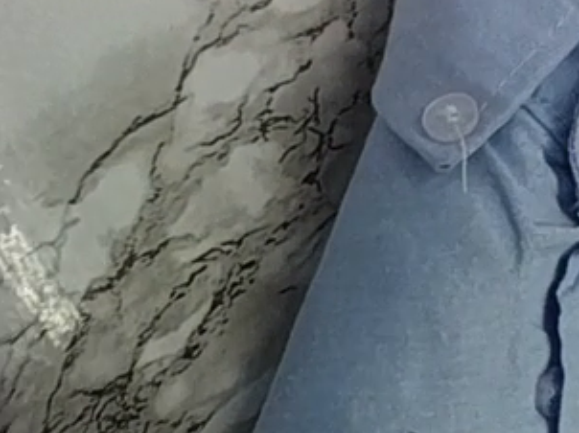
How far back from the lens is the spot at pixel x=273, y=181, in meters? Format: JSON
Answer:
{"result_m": 0.164}
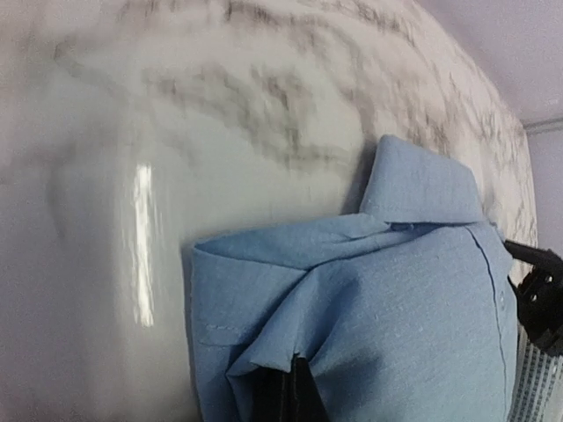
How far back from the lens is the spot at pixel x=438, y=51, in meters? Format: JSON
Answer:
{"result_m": 0.217}
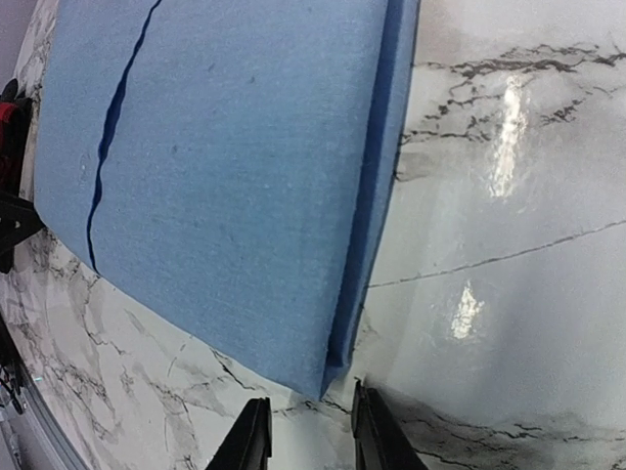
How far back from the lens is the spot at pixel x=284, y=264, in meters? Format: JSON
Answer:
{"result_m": 0.094}
